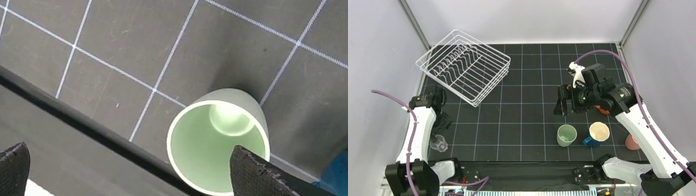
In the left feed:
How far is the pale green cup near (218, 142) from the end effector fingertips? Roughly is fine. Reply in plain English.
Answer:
The pale green cup near (218, 142) is 226 mm away.
